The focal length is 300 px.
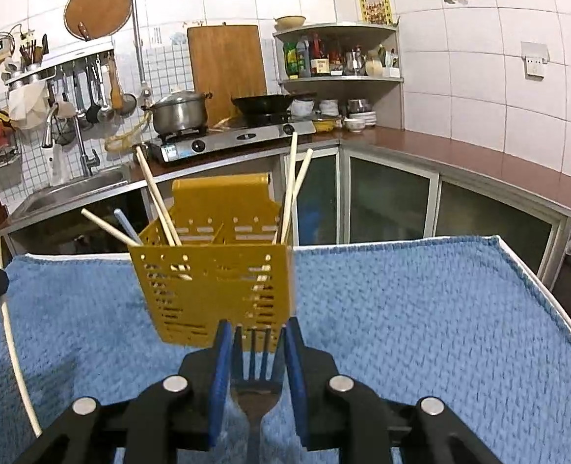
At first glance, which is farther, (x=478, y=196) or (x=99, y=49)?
(x=99, y=49)

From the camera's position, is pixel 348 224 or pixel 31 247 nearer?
pixel 31 247

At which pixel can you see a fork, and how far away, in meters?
(253, 397), 0.108 meters

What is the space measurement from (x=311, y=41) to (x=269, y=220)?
165.0 cm

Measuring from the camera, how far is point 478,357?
26.2 cm

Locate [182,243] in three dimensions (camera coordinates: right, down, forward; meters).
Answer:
(-0.119, 0.013, 0.338)

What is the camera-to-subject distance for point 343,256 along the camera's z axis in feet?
1.524

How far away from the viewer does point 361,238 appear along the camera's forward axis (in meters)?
1.508

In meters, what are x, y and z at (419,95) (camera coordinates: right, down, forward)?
(0.779, -0.786, 1.492)

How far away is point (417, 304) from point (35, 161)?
5.630 ft

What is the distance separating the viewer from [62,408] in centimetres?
21.1

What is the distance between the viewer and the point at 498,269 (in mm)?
394

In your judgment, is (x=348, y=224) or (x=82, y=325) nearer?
(x=82, y=325)

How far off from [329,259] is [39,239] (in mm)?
1103

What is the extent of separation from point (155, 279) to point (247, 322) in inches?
3.92

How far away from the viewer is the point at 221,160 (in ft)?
3.652

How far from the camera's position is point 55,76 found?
101.2cm

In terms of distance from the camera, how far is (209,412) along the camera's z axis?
0.212ft
